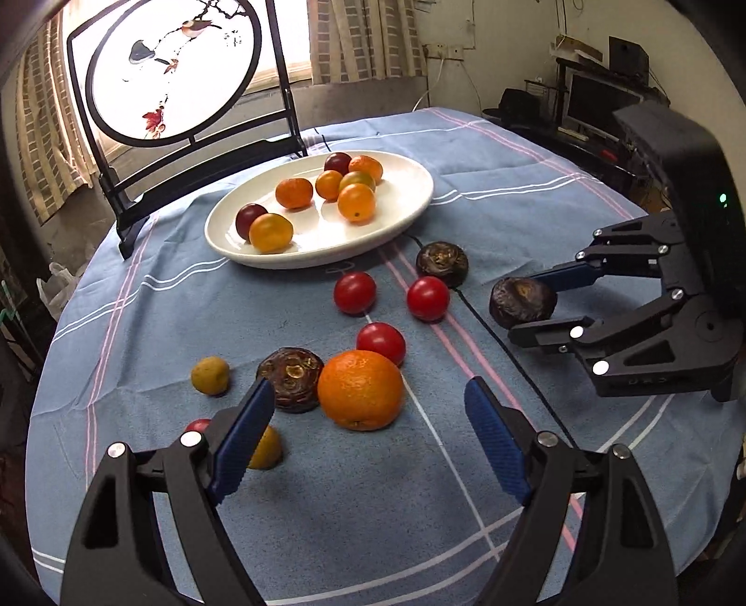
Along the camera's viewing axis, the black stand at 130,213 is 35.6 cm out.
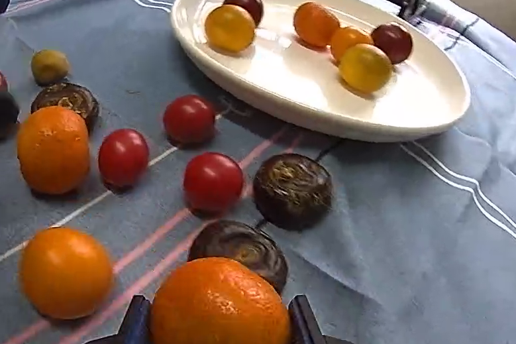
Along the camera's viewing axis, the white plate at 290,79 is 29.8 cm out.
